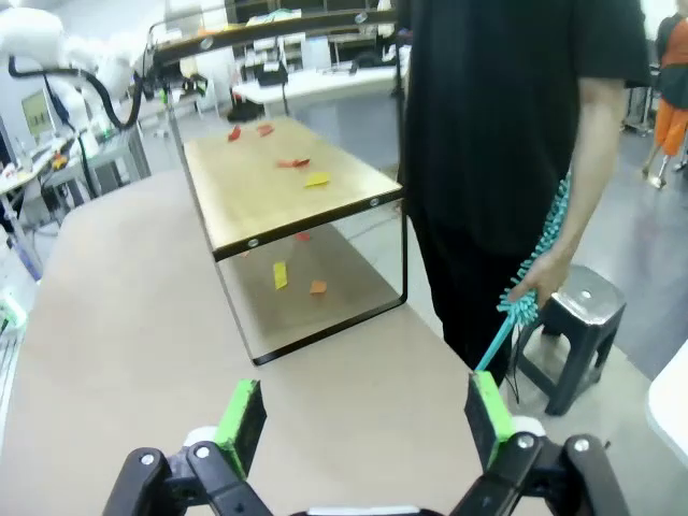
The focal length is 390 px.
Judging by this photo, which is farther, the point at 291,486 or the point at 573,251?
the point at 573,251

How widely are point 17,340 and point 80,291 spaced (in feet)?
1.004

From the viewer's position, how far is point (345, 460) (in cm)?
33.3

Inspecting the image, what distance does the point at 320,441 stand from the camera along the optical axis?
1.165 ft

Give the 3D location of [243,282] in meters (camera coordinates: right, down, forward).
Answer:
(-0.134, 0.020, 0.588)

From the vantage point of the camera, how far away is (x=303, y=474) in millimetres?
328

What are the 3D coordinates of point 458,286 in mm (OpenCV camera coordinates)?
(238, 33, 708)

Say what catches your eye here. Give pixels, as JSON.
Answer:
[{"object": "small grey metal stool", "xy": [585, 297]}]

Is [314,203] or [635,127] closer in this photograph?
[314,203]

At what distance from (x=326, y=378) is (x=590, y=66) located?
0.503 metres

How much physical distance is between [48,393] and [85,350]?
0.318 ft

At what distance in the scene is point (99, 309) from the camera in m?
0.615

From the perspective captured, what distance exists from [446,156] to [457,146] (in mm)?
28

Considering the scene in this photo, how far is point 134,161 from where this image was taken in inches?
85.45

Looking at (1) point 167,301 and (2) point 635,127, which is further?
(2) point 635,127

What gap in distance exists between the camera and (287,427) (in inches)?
14.80

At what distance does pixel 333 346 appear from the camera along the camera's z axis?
1.482ft

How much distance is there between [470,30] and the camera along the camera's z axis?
0.441 meters
